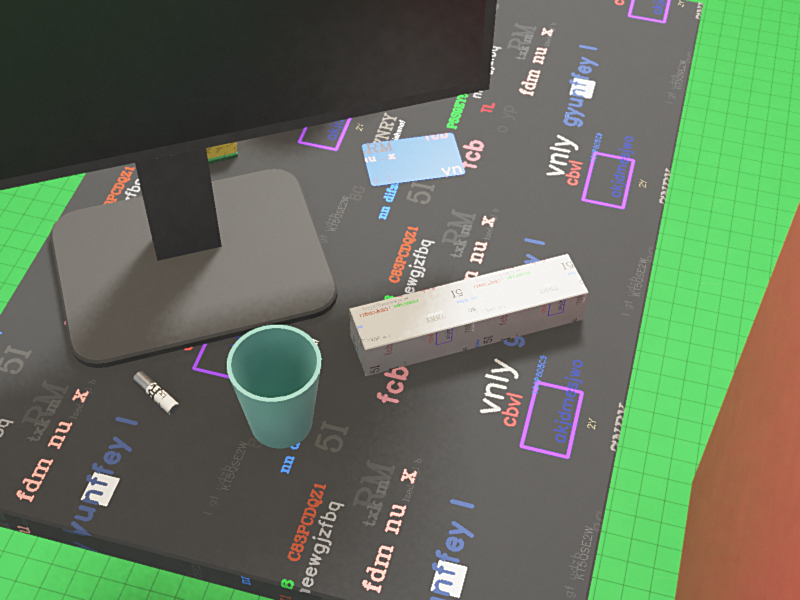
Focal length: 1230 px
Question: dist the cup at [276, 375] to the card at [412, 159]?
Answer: Approx. 28.1 cm.

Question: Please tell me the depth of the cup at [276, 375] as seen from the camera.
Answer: Approx. 94.0 cm.

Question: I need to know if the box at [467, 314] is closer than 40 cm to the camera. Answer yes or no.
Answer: No.

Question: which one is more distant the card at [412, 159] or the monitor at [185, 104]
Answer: The card.

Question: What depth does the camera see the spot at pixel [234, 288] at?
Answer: Approx. 101.7 cm.

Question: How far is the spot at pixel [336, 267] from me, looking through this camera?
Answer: Approx. 104.4 cm.

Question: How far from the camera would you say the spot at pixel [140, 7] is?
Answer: Approx. 82.5 cm.

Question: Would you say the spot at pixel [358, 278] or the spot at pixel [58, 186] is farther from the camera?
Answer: The spot at pixel [58, 186].

